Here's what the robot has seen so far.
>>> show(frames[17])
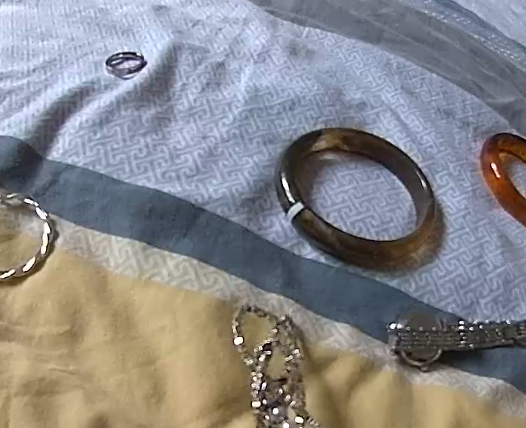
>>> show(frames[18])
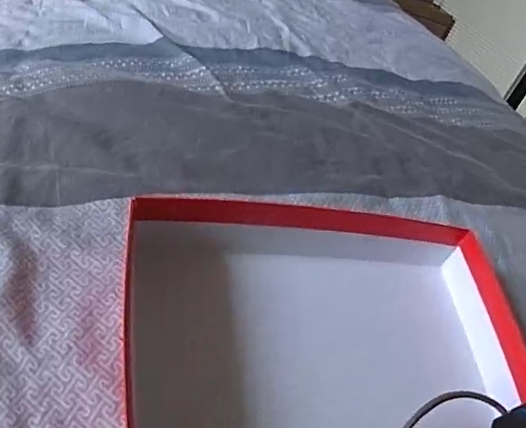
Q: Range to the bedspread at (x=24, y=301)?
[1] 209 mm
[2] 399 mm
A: [1]
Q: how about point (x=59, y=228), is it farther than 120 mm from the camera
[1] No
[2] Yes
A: [2]
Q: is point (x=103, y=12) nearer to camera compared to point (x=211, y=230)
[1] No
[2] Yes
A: [1]
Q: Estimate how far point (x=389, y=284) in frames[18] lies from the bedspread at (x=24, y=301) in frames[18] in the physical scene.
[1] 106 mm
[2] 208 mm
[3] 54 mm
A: [2]
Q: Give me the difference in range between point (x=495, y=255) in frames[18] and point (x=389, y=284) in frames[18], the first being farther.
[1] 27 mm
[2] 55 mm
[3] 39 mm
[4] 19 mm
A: [2]
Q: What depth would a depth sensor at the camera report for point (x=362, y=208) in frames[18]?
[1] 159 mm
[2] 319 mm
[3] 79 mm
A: [2]
